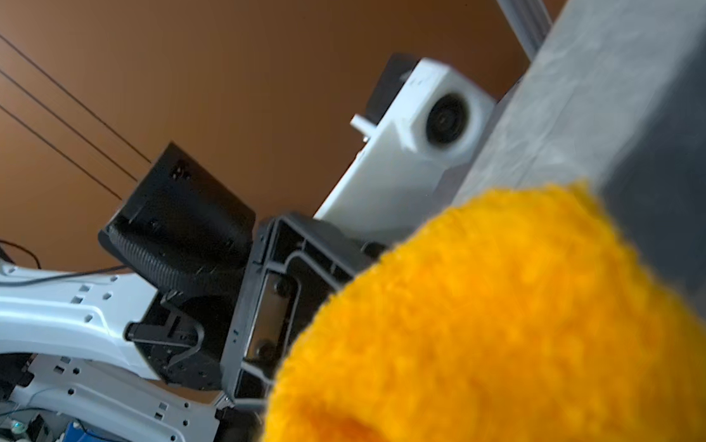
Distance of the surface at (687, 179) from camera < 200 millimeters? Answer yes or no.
Yes.

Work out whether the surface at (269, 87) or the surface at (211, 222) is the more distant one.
the surface at (269, 87)

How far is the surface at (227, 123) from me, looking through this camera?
Depth: 700 millimeters.

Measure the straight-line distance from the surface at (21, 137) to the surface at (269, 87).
Straight line: 367 millimeters.

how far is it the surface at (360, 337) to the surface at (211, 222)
184 millimeters

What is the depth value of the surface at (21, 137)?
I'd estimate 611 millimeters.

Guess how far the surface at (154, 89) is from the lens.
Around 652 millimeters.

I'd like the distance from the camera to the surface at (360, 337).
I'd estimate 59 millimeters.

